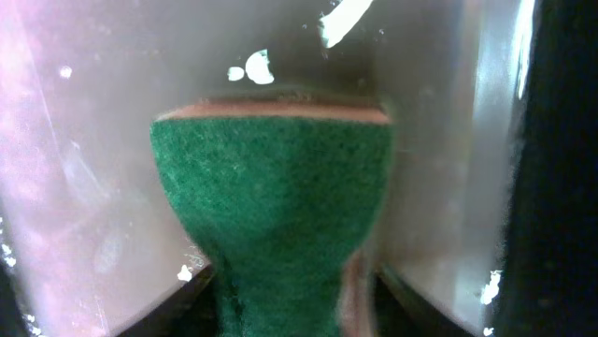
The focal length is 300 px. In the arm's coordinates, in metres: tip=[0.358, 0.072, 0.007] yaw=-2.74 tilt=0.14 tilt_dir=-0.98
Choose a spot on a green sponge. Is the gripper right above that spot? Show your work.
Green sponge: at (273, 178)
Where the gripper would land: (295, 278)
Gap right in the picture ≈ -0.004 m
Gap up in the picture ≈ 0.039 m
Picture right, in the arm's axes = (cos(yaw), sin(yaw)) = (cos(-2.74), sin(-2.74)) = (-0.920, -0.391)
Picture up, in the arm's axes = (-sin(yaw), cos(yaw)) = (0.391, -0.920)
Move = gap right × picture right + gap up × picture up = -0.004 × (-0.920, -0.391) + 0.039 × (0.391, -0.920) = (0.019, -0.034) m
New position = tip + move = (0.358, 0.072) + (0.019, -0.034) = (0.377, 0.038) m
Length of the move = √(0.019² + (-0.034)²) = 0.039 m
Lined up (within 0.02 m)? 0.039 ≥ 0.02, so no
